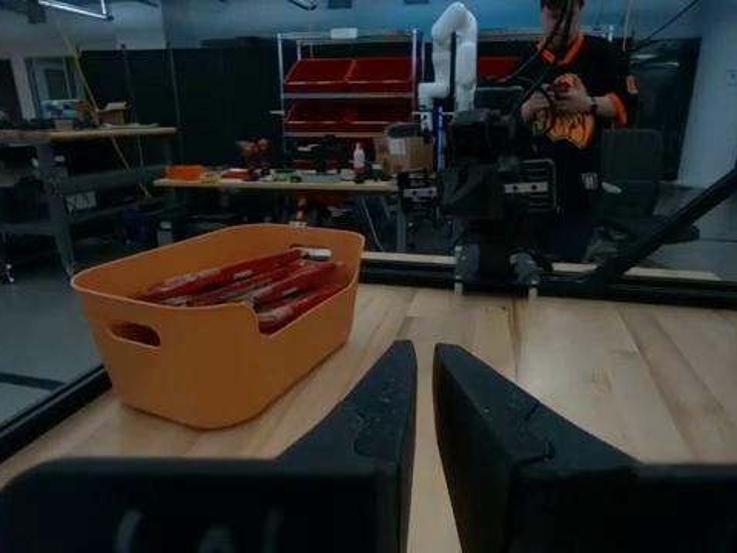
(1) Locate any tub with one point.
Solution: column 218, row 331
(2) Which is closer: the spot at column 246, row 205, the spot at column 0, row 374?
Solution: The spot at column 0, row 374 is closer.
